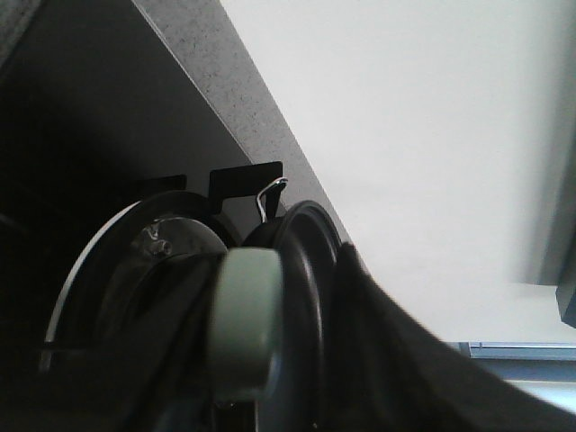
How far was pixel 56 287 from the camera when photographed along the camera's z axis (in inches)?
7.29

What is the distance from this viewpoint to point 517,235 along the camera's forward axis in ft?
2.089

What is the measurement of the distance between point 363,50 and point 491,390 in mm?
356

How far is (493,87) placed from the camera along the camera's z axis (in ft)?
1.314

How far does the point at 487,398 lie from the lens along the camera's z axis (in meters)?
0.062

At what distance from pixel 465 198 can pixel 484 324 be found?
56.9 centimetres

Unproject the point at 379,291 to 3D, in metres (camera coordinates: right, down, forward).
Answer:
(0.020, 0.021, 0.099)

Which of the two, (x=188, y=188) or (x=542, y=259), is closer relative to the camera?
(x=188, y=188)

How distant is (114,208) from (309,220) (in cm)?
10.8

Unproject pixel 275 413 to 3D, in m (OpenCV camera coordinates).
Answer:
(-0.007, 0.111, 0.228)

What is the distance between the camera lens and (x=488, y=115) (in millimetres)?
432

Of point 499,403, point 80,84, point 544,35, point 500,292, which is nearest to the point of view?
point 499,403

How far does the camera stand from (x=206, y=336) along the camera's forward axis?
9.3cm

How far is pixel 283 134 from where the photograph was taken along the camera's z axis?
1.536 ft

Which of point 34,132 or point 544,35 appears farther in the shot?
point 544,35

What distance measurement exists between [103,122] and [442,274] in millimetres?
705

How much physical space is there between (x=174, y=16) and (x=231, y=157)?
0.106 m

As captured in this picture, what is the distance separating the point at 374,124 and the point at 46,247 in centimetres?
35.4

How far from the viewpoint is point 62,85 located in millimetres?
202

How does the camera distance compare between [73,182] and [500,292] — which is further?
[500,292]

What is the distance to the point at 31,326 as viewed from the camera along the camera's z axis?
0.567 ft

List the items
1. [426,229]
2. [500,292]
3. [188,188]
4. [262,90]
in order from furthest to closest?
[500,292] > [426,229] > [262,90] > [188,188]

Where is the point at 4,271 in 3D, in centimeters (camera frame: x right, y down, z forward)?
(-10.5, 2.8, 16.5)
